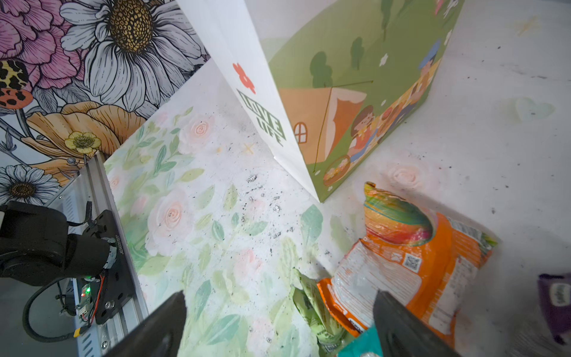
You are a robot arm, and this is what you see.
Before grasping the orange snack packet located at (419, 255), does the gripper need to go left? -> no
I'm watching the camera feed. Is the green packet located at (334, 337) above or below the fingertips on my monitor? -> below
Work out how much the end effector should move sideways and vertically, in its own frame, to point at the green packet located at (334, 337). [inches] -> 2.1 inches to the right, 4.4 inches down
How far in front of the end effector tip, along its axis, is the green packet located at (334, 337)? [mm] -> roughly 46 millimeters
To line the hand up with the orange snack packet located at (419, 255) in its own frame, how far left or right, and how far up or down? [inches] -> 4.7 inches to the right, 1.4 inches down
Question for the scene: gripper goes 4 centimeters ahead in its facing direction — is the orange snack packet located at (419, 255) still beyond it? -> yes
